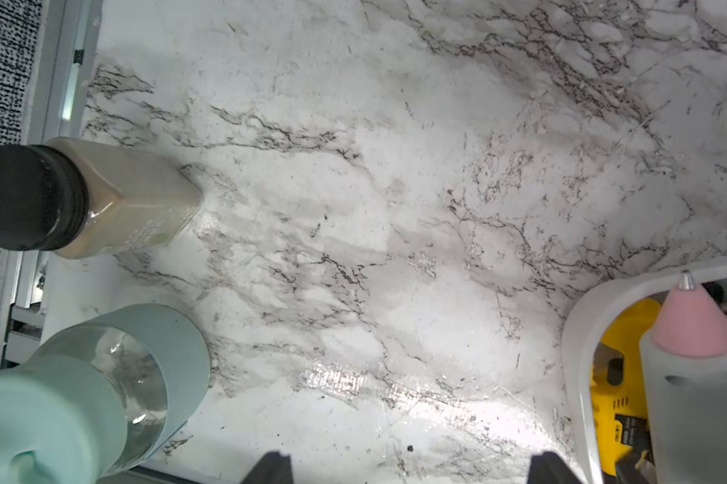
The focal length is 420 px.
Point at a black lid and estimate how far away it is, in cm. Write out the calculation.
Location: (26, 186)
Edges: (27, 146), (27, 249)
Size in pixels = 249 − 146 = 103 px
Actual size ≈ 4.0 cm
Distance from the camera = focal length × actual size ÷ size in pixels = 420 × 4.0 ÷ 103 = 16.3 cm
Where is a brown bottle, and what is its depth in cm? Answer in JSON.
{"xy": [80, 199], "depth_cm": 17.9}
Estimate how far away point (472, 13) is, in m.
0.26
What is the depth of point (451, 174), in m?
0.27
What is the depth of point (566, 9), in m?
0.26
